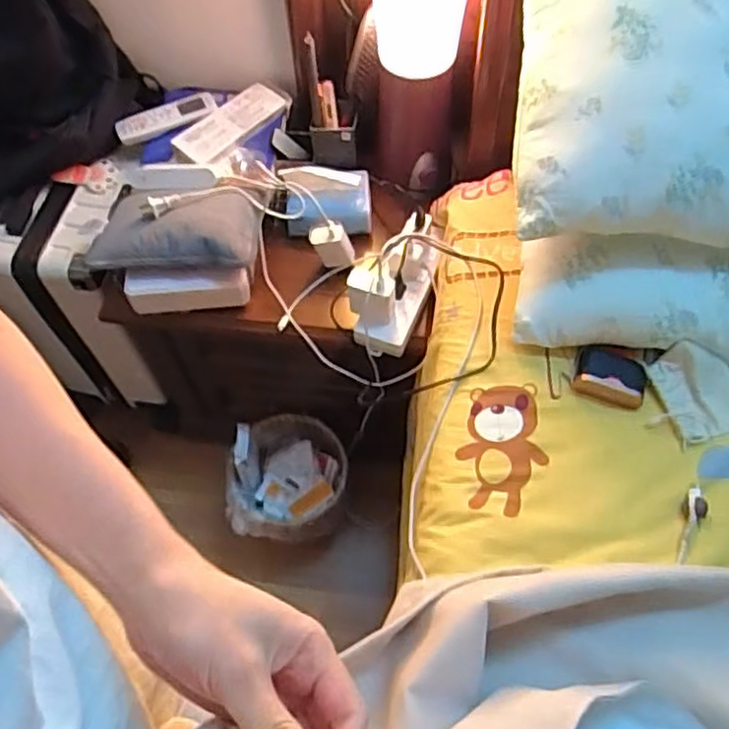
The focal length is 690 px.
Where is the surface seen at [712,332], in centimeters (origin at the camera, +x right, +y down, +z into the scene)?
(38.2, -3.6, 75.9)

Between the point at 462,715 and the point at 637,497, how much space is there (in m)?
0.303

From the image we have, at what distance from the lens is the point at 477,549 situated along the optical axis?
69.9 centimetres

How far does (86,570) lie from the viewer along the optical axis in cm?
33.9

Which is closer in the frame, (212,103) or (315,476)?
(212,103)

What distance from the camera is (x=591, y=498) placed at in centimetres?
73.0

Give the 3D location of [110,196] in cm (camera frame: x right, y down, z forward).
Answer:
(-40.2, -26.7, 108.8)

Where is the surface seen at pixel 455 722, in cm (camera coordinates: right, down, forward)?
(7.3, 28.6, 55.3)

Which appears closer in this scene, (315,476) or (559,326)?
(559,326)

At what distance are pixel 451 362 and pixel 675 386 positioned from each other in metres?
0.255

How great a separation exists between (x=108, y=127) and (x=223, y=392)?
1.558 ft

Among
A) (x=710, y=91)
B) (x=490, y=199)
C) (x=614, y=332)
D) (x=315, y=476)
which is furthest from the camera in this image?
(x=315, y=476)

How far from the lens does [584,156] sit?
693mm

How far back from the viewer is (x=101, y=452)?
36.2 cm

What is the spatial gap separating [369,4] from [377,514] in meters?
0.872

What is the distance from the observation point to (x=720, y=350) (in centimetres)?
77.5

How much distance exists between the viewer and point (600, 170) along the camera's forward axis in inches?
27.11

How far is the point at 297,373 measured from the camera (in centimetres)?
117.6

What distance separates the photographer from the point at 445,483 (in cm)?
75.0

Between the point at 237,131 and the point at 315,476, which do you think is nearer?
the point at 237,131

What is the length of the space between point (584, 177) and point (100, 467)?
1.794 ft

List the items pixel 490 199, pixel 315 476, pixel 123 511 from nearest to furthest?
pixel 123 511, pixel 490 199, pixel 315 476

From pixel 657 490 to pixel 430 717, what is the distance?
342mm
